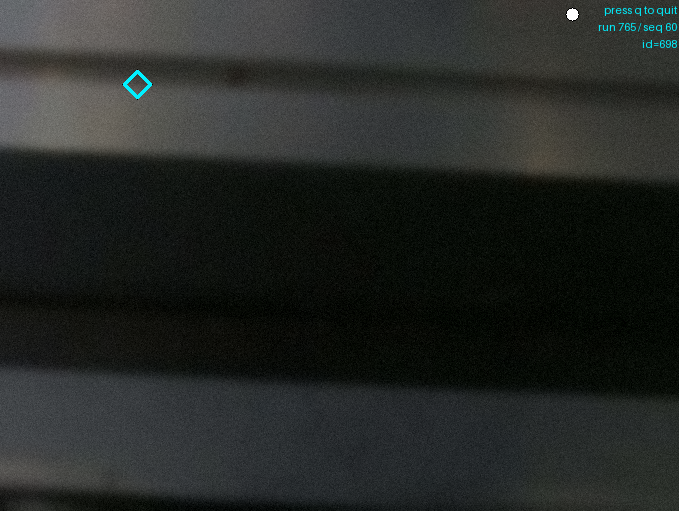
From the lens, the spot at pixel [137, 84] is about 21.8 cm away.
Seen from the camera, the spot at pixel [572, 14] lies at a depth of 23.6 cm.
